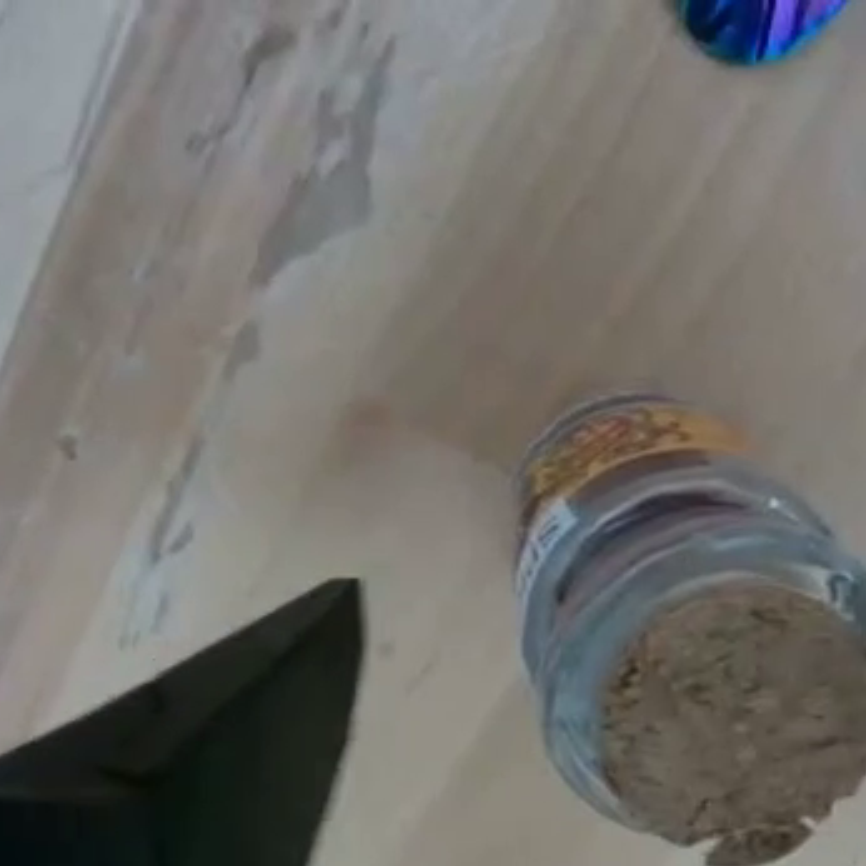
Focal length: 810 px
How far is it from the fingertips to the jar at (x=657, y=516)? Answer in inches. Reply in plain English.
Straight-line range from the fingertips to the jar at (x=657, y=516): 0.7 in.
